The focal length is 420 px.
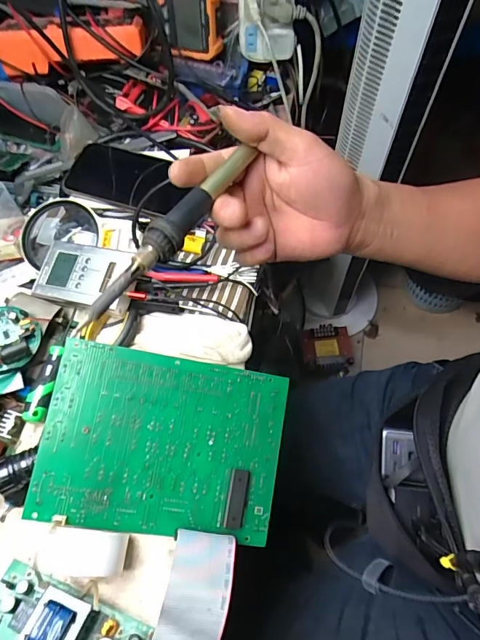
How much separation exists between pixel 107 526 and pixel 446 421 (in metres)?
0.33

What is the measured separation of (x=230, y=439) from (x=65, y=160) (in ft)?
1.40

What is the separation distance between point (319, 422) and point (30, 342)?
377 millimetres

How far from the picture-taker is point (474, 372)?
43.2 centimetres

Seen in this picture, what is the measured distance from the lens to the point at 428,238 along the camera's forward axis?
362mm

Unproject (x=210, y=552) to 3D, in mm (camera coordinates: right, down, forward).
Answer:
(-25, 199, 360)

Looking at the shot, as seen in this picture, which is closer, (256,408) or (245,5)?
(256,408)

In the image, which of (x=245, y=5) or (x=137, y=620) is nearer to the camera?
(x=137, y=620)

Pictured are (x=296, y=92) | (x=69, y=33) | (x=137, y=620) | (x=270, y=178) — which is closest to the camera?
(x=270, y=178)

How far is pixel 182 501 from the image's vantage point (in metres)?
0.39

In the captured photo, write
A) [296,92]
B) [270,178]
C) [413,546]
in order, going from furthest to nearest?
[296,92], [413,546], [270,178]

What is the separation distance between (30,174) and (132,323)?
274 millimetres

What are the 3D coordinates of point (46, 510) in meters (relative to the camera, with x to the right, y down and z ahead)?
(-0.166, 0.164, 0.362)

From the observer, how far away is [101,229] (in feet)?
1.62

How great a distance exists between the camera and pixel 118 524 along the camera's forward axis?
0.37 m

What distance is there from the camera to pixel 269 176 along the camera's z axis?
308 mm

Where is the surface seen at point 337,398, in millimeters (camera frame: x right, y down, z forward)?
(135, 109, 580)

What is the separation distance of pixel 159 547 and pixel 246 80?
0.61m

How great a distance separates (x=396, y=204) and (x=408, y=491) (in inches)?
10.80

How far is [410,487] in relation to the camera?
413 mm

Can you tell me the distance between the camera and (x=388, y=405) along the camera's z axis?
1.779 ft

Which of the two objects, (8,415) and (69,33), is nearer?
(8,415)

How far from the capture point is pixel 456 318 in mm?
1191
